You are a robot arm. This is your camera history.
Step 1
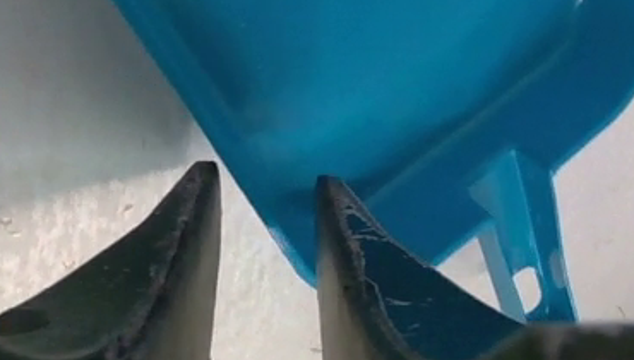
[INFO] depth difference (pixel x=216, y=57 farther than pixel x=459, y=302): 0.06m
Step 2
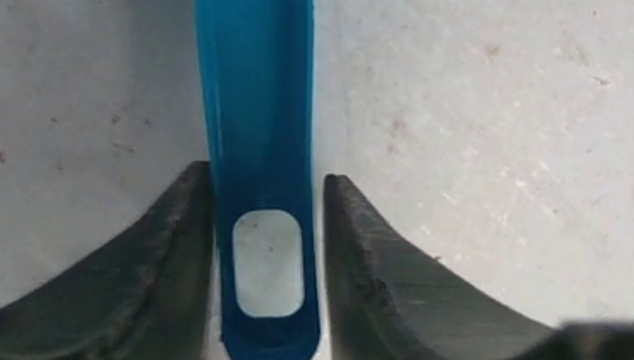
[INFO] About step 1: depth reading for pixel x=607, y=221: 0.28m
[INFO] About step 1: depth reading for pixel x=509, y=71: 0.19m
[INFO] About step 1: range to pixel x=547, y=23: 0.19m
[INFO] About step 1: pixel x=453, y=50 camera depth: 0.18m
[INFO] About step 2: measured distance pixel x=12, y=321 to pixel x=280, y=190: 0.07m
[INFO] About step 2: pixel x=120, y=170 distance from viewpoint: 0.16m
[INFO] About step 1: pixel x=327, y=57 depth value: 0.16m
